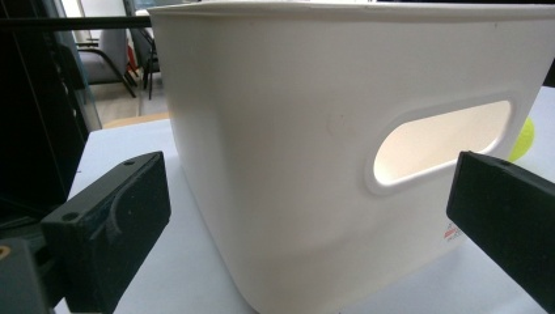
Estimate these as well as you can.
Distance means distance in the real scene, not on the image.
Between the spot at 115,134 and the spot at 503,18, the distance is 455 mm.
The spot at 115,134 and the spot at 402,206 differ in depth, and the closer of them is the spot at 402,206.
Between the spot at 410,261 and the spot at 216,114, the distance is 152 mm.
